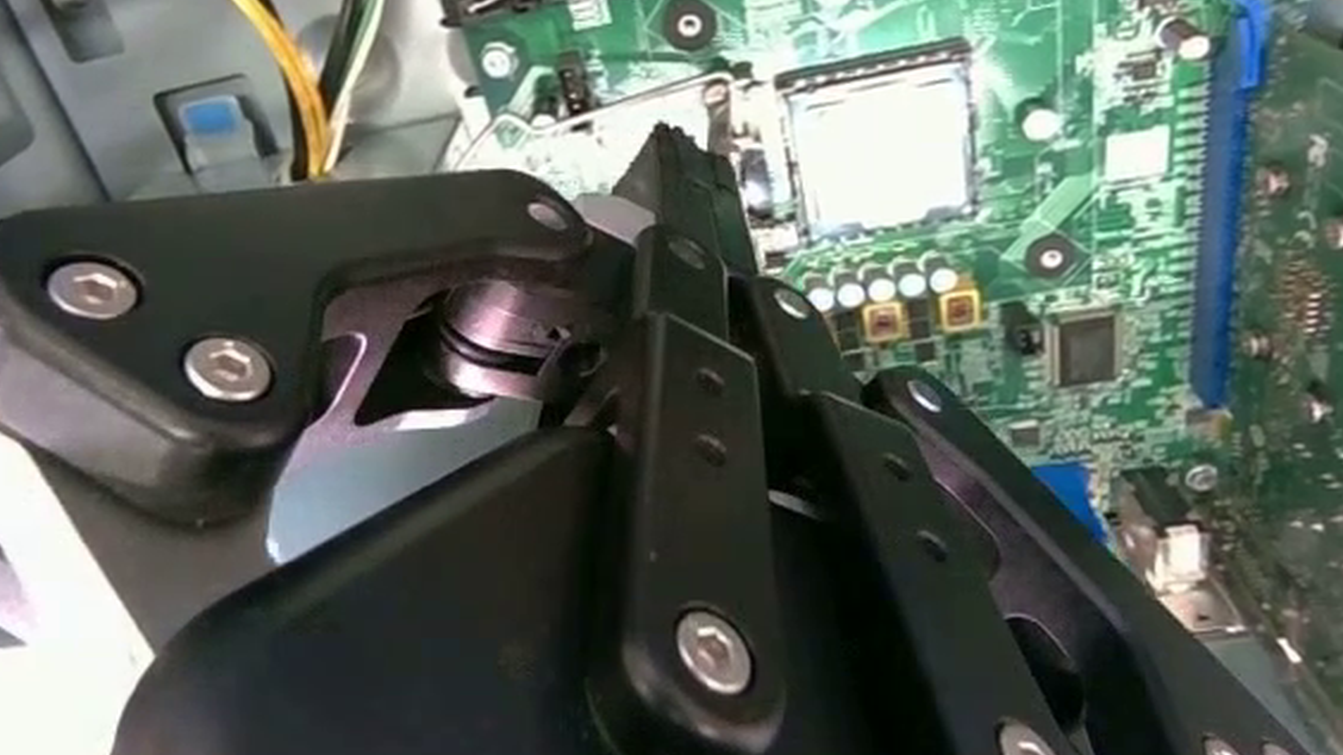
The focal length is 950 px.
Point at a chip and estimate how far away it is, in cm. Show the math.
Pixel: (1084, 341)
Endpoints: (1054, 352), (1118, 347)
Span in the image = √((1118 − 1054)² + (352 − 347)²) = 64 px
Actual span ≈ 1.6 cm
Distance = focal length × actual span ÷ span in the image = 950 × 1.6 ÷ 64 = 23.8 cm
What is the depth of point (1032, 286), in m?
0.234
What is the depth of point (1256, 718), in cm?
8.6
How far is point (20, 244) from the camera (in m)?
0.072
